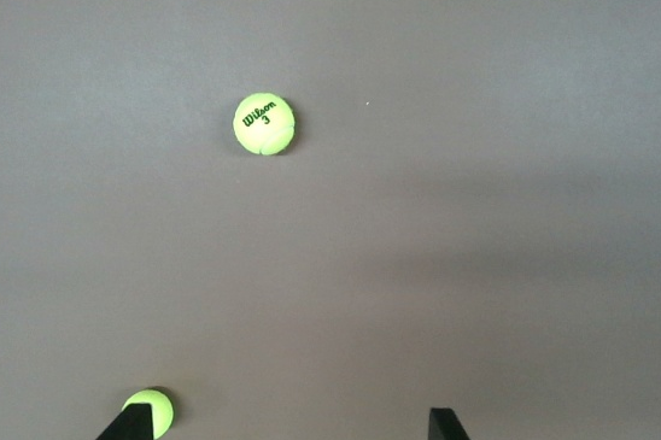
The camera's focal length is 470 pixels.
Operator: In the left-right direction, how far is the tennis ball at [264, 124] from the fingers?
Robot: left by 5.1 cm
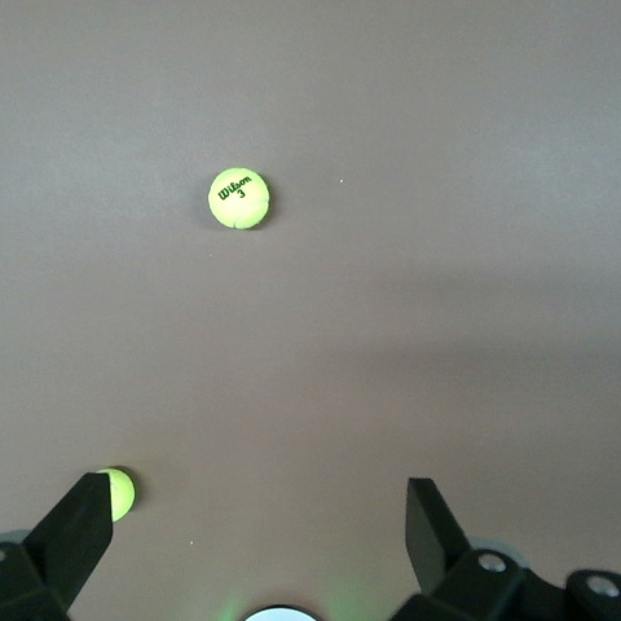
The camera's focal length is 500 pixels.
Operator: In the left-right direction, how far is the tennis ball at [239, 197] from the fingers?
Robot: left by 4.7 cm
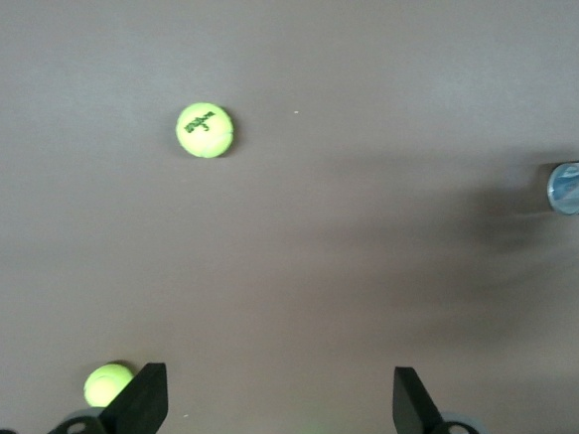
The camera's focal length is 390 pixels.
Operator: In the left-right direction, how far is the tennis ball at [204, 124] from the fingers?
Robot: left by 11.3 cm
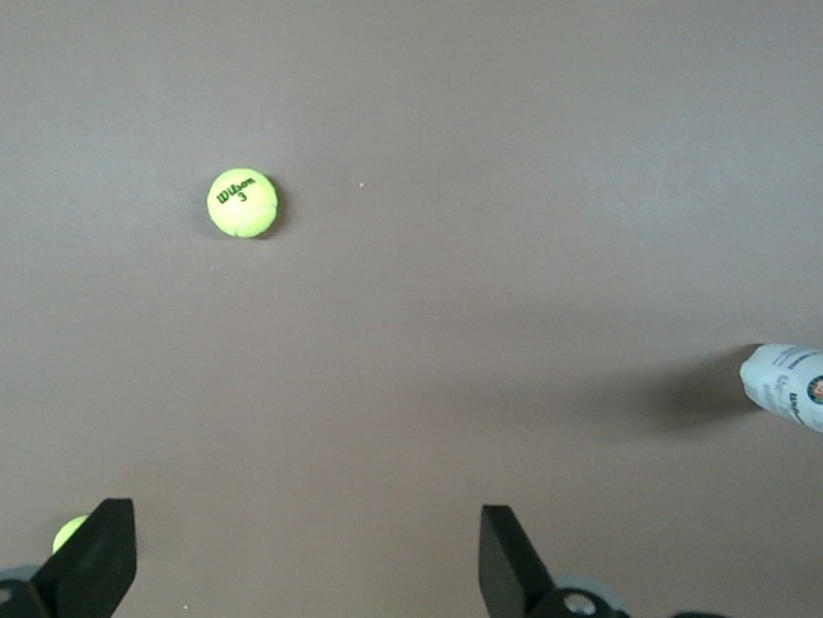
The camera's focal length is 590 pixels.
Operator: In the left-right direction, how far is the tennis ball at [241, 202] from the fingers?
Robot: left by 9.1 cm
